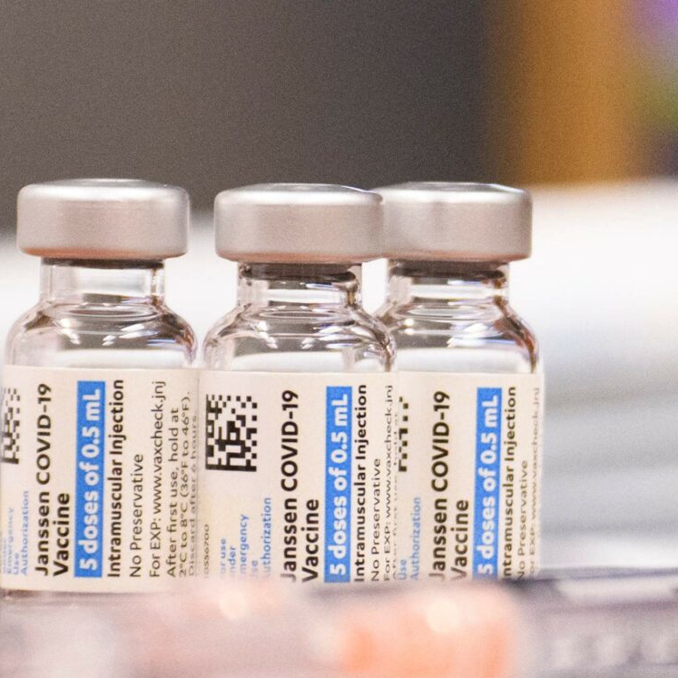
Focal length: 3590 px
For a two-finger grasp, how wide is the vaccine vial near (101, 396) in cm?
1.6 cm
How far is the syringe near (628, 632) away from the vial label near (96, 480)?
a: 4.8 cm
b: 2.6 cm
a
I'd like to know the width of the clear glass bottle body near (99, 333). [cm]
1.5 cm
